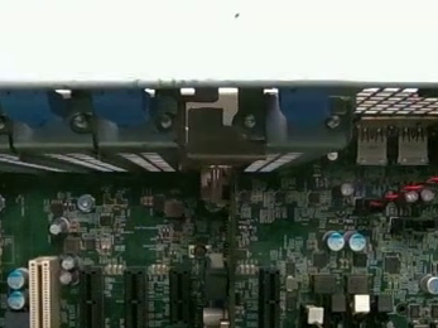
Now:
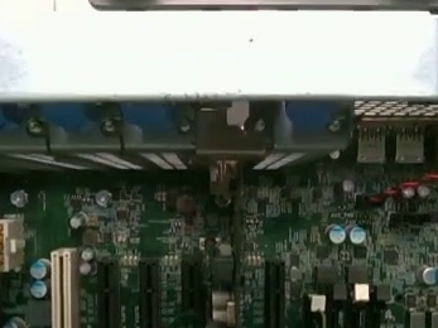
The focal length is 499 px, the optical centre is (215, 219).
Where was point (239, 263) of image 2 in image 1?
[232, 275]
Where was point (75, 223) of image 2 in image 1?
[55, 230]
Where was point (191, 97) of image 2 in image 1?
[166, 83]
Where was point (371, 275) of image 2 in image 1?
[372, 284]
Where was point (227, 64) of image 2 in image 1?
[208, 44]
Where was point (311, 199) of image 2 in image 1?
[307, 204]
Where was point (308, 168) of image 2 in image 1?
[304, 170]
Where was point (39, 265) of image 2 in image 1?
[17, 275]
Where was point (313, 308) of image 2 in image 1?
[310, 320]
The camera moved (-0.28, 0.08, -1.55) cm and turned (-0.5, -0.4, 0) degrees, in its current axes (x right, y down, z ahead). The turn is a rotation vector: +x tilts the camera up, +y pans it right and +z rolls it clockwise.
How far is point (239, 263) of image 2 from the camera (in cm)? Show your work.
In image 1: (232, 275)
Lens distortion: small
Corrected for the turn = (232, 275) rotated by (0.5, 0.4, 0) degrees = (235, 271)
Disparity in y = 271 - 263 = 8 px, too small to triangulate
Estimated depth: about 24.2 cm
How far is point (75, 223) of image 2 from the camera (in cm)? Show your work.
In image 1: (55, 230)
Lens distortion: small
Corrected for the turn = (55, 230) rotated by (0.5, 0.4, 0) degrees = (59, 226)
Disparity in x = 59 - 75 = -16 px
Pixels from centre = 59 - 215 = -156 px
Depth = (focal length * move right - pixels from centre * move ahead) / disparity = (499 * (-0.28) - (-156) * (-1.55)) / (-16) = (-139.72 - 241.8) / (-16) = -381.52 / (-16) = 23.8 cm
